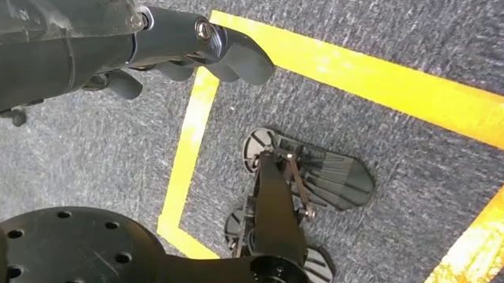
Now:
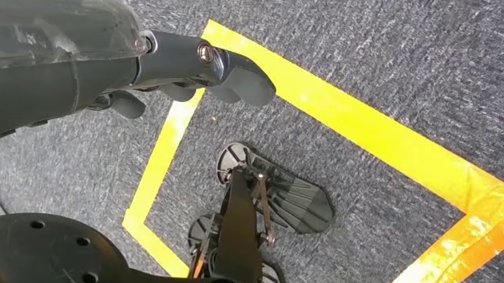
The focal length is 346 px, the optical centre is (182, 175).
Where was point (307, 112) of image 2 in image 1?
[327, 83]
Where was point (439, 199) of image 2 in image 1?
[491, 148]
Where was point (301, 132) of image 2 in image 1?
[325, 105]
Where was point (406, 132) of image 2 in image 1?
[440, 83]
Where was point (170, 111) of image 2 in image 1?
[187, 109]
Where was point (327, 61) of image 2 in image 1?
[340, 26]
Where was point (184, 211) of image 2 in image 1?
[216, 208]
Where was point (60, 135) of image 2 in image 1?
[85, 154]
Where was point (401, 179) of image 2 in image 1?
[443, 134]
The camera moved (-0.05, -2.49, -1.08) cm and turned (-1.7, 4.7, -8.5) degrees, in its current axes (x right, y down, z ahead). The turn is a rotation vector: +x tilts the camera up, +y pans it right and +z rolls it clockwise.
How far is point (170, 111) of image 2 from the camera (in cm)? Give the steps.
Match in image 1: (187, 109)
Lens distortion: small
Corrected for the turn = (187, 109) rotated by (1.7, -4.7, 8.5) degrees = (169, 98)
Disparity in y = 98 - 111 = -13 px
Pixels from centre = 98 - 175 = -77 px
Depth = (focal length * move down - pixels from centre * move ahead) / disparity = (346 * (-2.49) - (-77) * (-1.08)) / (-13) = (-861.54 - 83.16) / (-13) = -944.7 / (-13) = 72.7 cm
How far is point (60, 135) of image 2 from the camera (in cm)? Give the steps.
Match in image 1: (85, 154)
Lens distortion: small
Corrected for the turn = (85, 154) rotated by (1.7, -4.7, 8.5) degrees = (58, 126)
Disparity in y = 126 - 135 = -9 px, too small to triangulate
Estimated depth ≈ 100.2 cm
